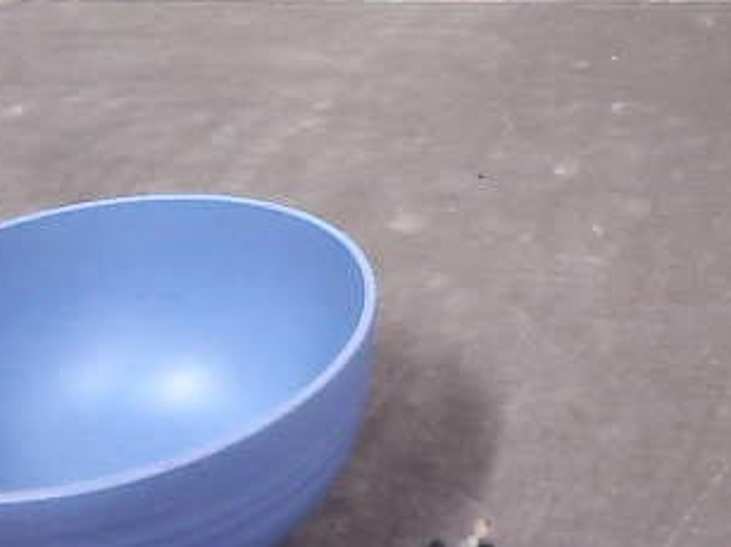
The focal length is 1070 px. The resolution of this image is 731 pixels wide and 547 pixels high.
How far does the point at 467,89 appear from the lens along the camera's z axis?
0.626m

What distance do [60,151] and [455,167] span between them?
0.216m

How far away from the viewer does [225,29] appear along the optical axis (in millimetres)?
767

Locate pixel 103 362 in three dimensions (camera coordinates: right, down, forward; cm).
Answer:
(-8.6, 3.0, 36.1)

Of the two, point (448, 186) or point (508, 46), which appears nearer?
point (448, 186)

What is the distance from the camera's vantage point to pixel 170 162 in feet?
1.866

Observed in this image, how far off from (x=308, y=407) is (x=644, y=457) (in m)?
0.124

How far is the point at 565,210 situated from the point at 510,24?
28.1 cm

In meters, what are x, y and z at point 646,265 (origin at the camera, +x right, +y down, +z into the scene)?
(0.114, -0.004, 0.428)

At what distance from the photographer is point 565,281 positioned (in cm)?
42.4

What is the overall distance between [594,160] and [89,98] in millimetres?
312

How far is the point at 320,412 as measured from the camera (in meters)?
0.261

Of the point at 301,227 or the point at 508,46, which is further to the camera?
the point at 508,46

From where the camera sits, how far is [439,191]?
0.509 meters

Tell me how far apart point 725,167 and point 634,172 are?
42mm

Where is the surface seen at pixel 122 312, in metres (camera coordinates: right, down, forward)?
(-0.080, 0.013, 0.363)

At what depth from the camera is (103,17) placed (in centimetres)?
81.7

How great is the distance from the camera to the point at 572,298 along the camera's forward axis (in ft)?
1.352

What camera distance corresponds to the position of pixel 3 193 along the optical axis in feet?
1.806

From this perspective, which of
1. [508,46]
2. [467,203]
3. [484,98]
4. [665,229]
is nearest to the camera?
[665,229]

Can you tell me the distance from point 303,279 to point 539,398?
9.1cm

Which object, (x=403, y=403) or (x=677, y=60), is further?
(x=677, y=60)

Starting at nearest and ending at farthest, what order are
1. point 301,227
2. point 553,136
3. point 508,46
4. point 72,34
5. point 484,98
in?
point 301,227 → point 553,136 → point 484,98 → point 508,46 → point 72,34
